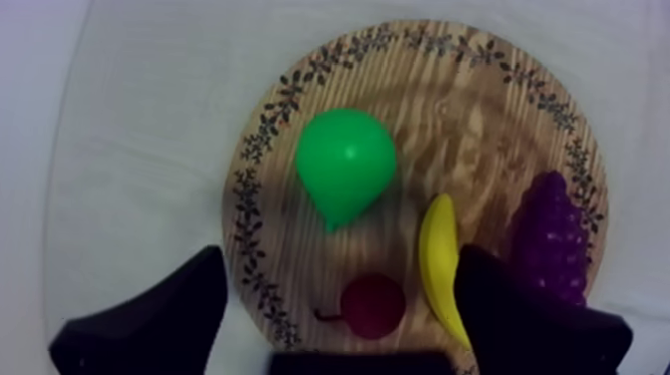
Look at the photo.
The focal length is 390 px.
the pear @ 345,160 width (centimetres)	6.7
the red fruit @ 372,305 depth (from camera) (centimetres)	26.9
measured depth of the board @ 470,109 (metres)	0.292
